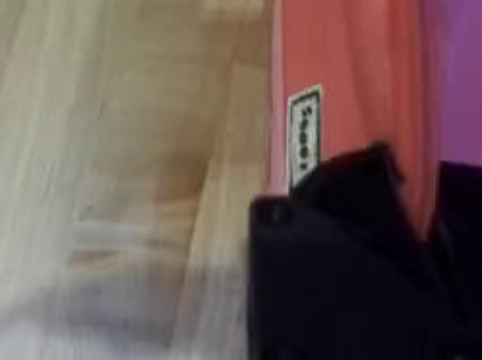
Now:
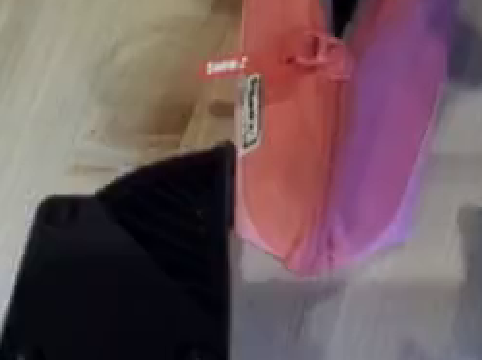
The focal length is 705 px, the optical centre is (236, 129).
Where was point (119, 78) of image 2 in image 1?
[113, 138]
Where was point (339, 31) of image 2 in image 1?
moved
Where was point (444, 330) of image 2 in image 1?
out of view
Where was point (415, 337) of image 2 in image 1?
out of view
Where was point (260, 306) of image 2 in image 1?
out of view
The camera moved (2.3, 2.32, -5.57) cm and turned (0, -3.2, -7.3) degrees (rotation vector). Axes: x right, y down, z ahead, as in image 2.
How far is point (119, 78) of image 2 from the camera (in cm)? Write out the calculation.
Match in image 1: (113, 138)
Lens distortion: small
Without the rotation = (113, 138) rotated by (0, 3.2, 7.3) degrees = (153, 125)
Parallax in y = 125 - 78 = 47 px
Pixels from centre = 125 - 129 = -4 px
Depth = (focal length × move down - pixels from centre × move ahead) / parallax = (705 × 2.32 - (-4) × (-5.57)) / 47 = (1635.6 - 22.28) / 47 = 1613.32 / 47 = 34.3 cm
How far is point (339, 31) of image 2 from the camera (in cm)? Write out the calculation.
Match in image 1: it moved, so can't triangulate
Depth by eye ≈ 25.9 cm
